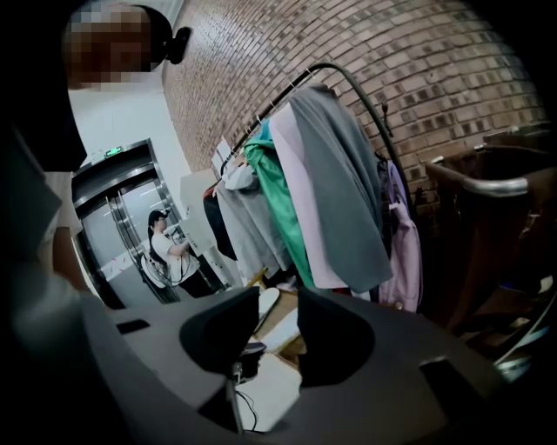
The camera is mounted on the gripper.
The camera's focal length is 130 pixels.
Q1. Would you say point (x=242, y=189) lies more than 200 cm from where the camera is? Return a boolean.
A1. false

Q2. How far off is point (x=216, y=128) from point (x=246, y=176)?
A2. 92.1 cm

Q3. depth from camera for point (x=399, y=237)
A3. 30.2 cm

Q4. Which is further off, point (x=256, y=335) or point (x=246, y=176)?
A4. point (x=246, y=176)

Q5. distance camera point (x=253, y=144)
A5. 37.1 cm

Q6. Measure the straight-line distance from point (x=399, y=237) to point (x=231, y=142).
A6. 131.3 cm

Q7. In this picture, how far from the camera is point (x=231, y=142)?
A7. 104.3 cm

